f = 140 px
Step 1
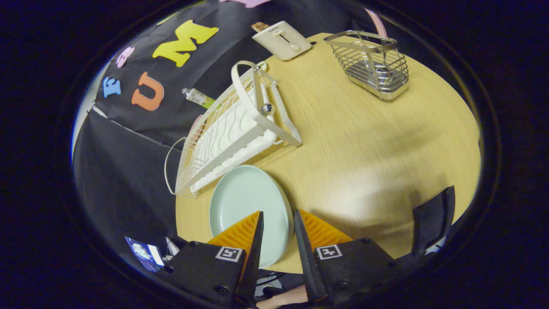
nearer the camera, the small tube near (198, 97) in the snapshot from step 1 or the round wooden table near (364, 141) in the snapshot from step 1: the round wooden table
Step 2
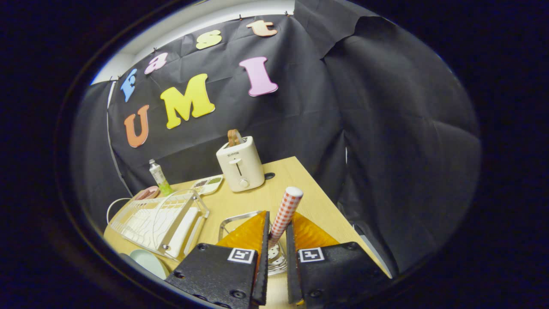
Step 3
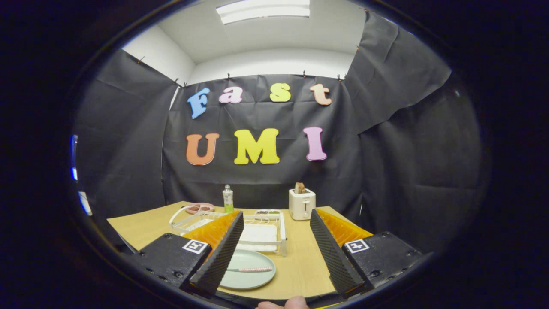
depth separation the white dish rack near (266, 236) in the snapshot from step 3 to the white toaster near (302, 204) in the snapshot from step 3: 21 centimeters
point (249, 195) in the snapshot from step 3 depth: 97 centimeters
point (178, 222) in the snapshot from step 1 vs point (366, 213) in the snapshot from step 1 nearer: point (366, 213) in the snapshot from step 1
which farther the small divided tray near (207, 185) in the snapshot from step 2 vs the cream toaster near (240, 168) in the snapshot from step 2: the small divided tray
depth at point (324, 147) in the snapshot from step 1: 17 centimeters
